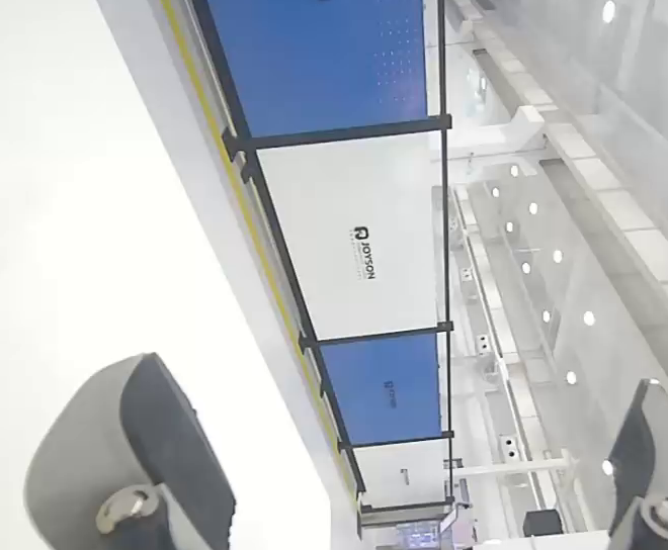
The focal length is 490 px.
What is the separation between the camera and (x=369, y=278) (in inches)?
100.40

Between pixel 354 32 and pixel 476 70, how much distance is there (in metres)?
4.893

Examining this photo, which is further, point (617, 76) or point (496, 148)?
point (496, 148)

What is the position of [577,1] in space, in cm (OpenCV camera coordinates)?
(244.2, -272.6, 480.8)

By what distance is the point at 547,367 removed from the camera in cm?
540.0

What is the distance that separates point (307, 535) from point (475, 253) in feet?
19.463

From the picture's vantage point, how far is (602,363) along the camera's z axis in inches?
172.72

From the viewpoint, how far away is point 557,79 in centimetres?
531.2

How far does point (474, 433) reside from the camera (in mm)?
5057

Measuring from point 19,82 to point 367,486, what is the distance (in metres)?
4.265

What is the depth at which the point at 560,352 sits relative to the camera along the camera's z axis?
198.74 inches

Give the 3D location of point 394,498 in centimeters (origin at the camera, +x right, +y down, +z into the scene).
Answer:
(55.7, 213.3, 411.2)

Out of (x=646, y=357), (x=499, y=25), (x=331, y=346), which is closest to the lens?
(x=331, y=346)

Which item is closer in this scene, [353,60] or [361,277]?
[353,60]

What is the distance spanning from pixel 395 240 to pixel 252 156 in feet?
2.447

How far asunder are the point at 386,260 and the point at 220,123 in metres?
0.965

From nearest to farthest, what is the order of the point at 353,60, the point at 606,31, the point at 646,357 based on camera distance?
the point at 353,60
the point at 646,357
the point at 606,31

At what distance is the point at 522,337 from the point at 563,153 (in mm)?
2251

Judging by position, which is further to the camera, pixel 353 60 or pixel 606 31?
pixel 606 31

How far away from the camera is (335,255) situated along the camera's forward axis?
246.9 centimetres

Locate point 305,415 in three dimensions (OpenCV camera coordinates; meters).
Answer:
(-0.188, 0.900, 2.922)

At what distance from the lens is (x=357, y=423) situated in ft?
11.223

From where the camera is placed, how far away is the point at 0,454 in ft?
0.811
